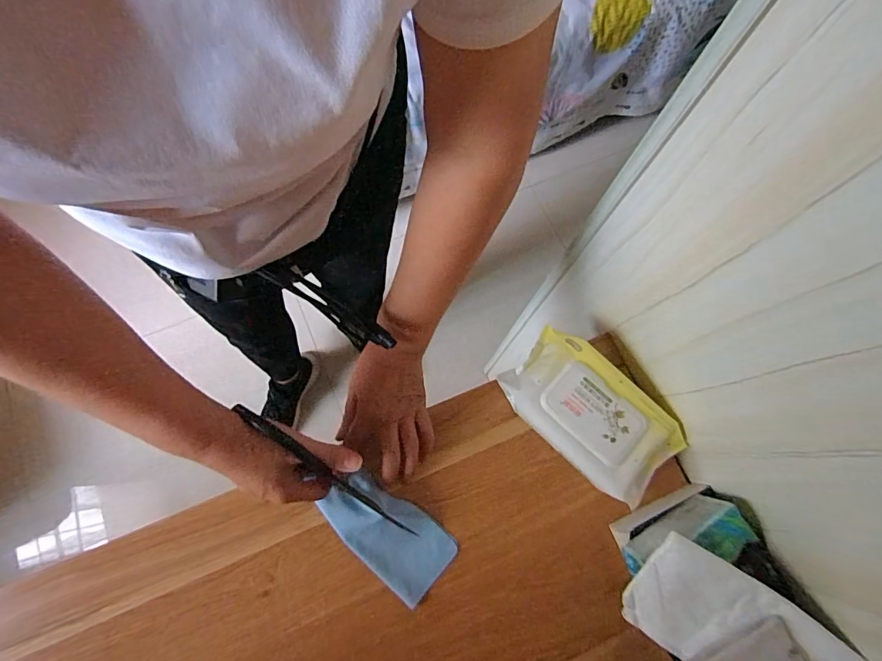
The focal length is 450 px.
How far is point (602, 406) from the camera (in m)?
0.42
